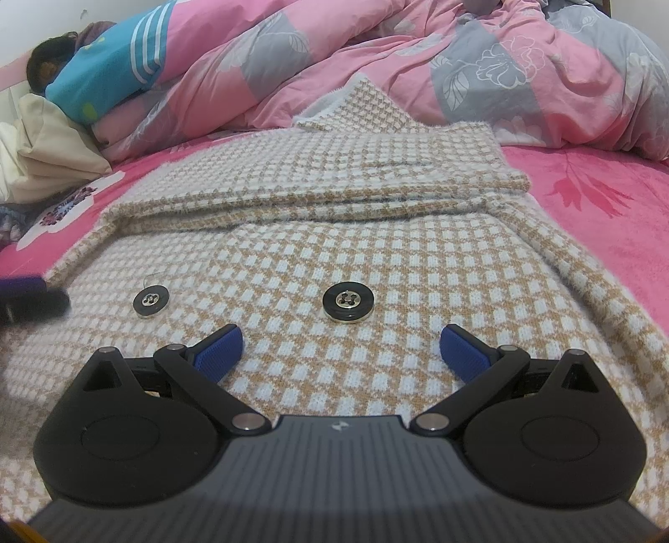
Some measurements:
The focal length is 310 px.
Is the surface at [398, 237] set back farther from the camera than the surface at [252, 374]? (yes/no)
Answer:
yes
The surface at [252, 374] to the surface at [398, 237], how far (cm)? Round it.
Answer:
13 cm
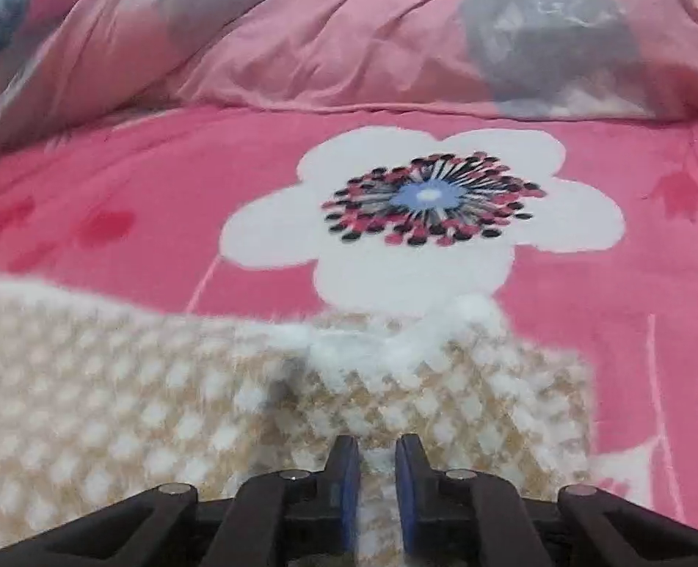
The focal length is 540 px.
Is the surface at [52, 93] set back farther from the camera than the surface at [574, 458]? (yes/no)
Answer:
yes
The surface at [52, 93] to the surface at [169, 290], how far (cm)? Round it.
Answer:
43 cm
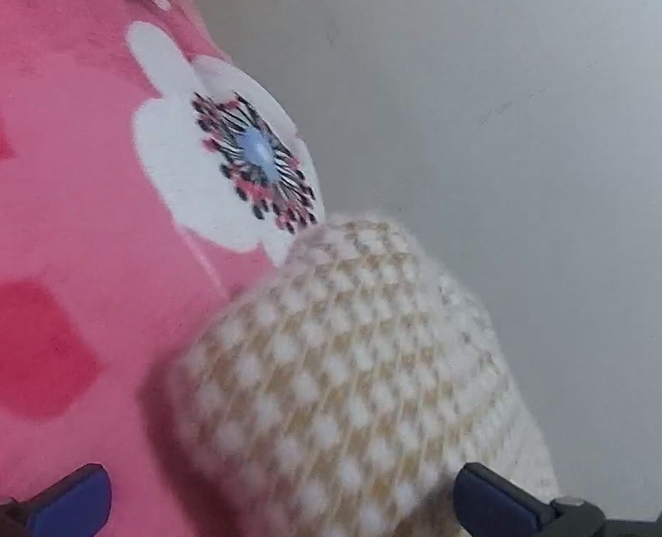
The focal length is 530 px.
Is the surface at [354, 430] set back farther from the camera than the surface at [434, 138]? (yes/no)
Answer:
no
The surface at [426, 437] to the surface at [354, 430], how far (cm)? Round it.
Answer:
2 cm
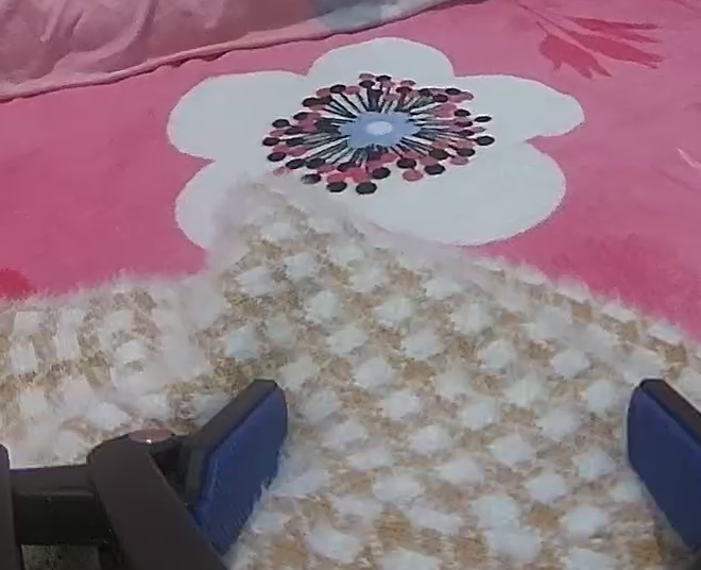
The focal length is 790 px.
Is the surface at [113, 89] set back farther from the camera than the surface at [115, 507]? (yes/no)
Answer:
yes
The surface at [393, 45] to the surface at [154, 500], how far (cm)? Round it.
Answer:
50 cm
